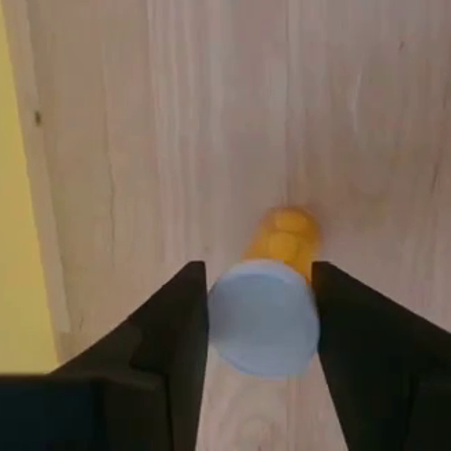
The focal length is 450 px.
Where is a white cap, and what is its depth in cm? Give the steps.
Pixel: (262, 303)
Edges: (263, 260), (263, 375)
Apparent size = 375 - 260 = 115 px
True size ≈ 2.6 cm
Depth = focal length × true size / apparent size = 450 × 2.6 / 115 = 10.2 cm
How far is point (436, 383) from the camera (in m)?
0.055
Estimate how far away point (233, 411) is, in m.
0.180
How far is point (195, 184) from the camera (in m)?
0.160
